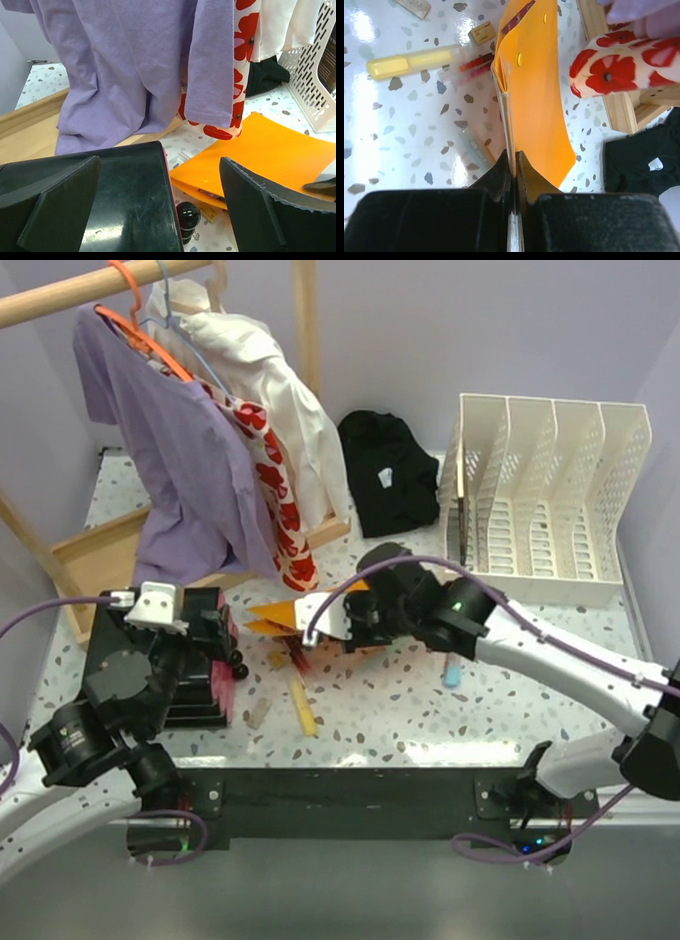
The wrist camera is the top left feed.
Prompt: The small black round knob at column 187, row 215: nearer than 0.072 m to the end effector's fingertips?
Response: nope

